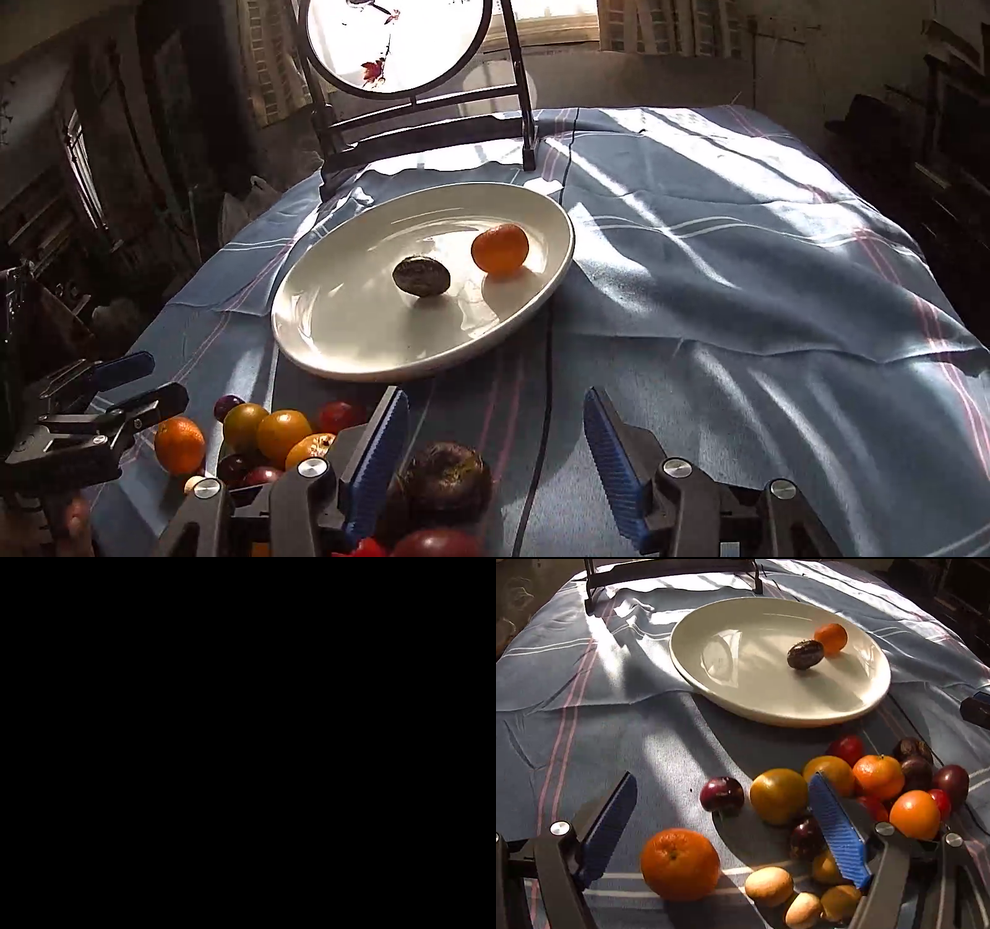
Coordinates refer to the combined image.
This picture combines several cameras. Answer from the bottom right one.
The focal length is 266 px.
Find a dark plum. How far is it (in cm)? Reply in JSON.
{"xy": [722, 795], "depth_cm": 16.3}
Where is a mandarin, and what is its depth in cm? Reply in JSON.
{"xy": [831, 638], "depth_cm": 29.7}
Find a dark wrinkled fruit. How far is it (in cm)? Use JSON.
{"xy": [805, 654], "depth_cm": 26.9}
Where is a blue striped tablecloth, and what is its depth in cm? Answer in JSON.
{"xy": [574, 734], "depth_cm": 22.2}
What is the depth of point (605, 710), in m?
0.25
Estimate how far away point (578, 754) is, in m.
0.21
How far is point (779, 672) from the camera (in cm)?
28.7
